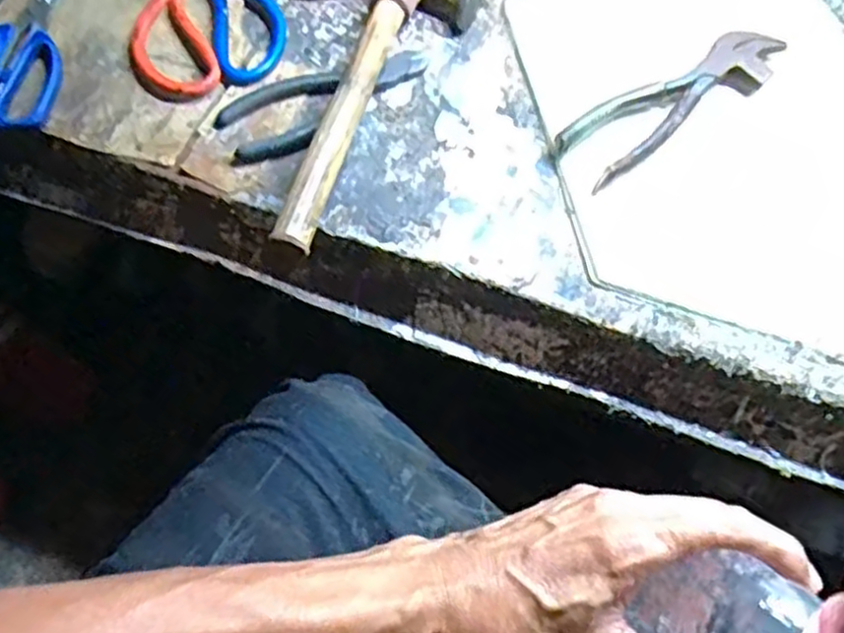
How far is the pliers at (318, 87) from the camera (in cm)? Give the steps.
Edge pixels: (217, 128), (426, 50)
Physical size across the view ≈ 15.5 cm
Apparent size = sqrt((426 - 217)^2 + (128 - 50)^2) = 223 px
Focal length ≈ 760 px
Depth = focal length * physical size / apparent size = 760 * 15.5 / 223 = 52.8 cm
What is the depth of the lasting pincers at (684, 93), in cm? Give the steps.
Edge pixels: (555, 161), (754, 32)
Physical size across the view ≈ 16.5 cm
Apparent size = sqrt((754 - 555)^2 + (161 - 32)^2) = 237 px
Depth = focal length * physical size / apparent size = 760 * 16.5 / 237 = 52.9 cm
